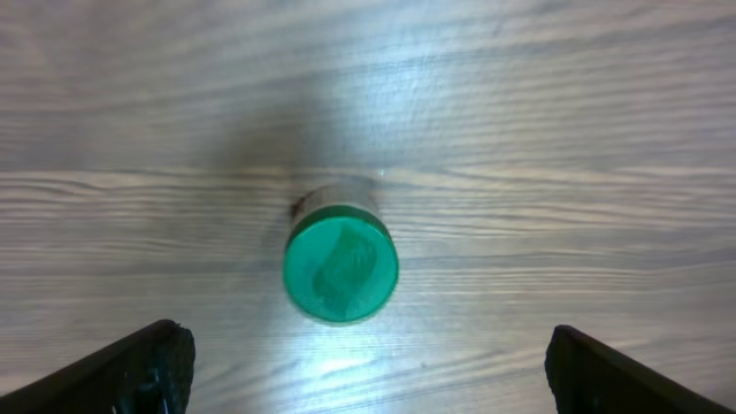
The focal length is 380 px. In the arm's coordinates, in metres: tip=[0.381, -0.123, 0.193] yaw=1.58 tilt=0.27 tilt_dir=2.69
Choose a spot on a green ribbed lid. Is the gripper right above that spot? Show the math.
Green ribbed lid: at (340, 263)
Going straight down, the gripper lands at: (342, 226)
Gap right in the image ≈ -0.001 m
Gap up in the image ≈ -0.022 m
Image right, in the arm's axes = (cos(yaw), sin(yaw)) = (cos(1.58), sin(1.58)) = (-0.009, 1.000)
Image up, in the arm's axes = (-sin(yaw), cos(yaw)) = (-1.000, -0.009)
Move = gap right × image right + gap up × image up = -0.001 × (-0.009, 1.000) + (-0.022) × (-1.000, -0.009) = (0.022, -0.001) m
New position = tip + move = (0.381, -0.123) + (0.022, -0.001) = (0.403, -0.124) m
Length of the move = √(0.022² + (-0.001)²) = 0.022 m
Lined up (within 0.02 m)? 0.022 ≥ 0.02, so no
